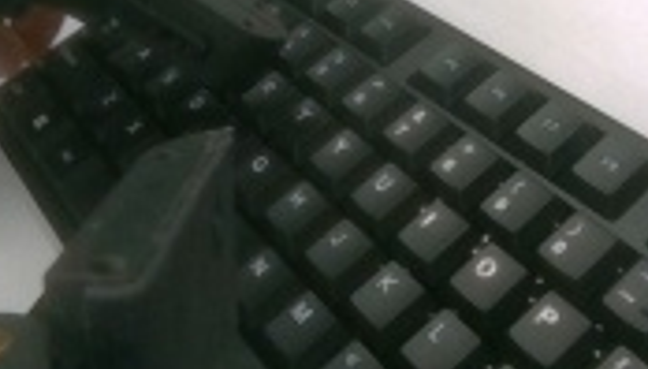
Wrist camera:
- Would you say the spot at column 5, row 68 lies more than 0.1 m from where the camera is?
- Yes
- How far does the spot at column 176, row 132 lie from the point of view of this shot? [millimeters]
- It's 249 mm away.
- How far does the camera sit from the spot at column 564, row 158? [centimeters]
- It's 19.7 cm away.
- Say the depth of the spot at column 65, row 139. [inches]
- Maybe 10.4 in.
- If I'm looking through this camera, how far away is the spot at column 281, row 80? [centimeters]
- Roughly 24.6 cm from the viewpoint.
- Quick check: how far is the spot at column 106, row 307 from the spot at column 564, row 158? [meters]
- Best guess: 0.151 m.
